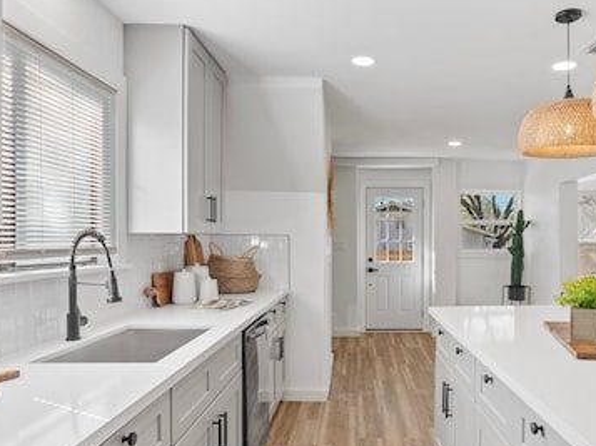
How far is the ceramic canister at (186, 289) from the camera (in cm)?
314.3
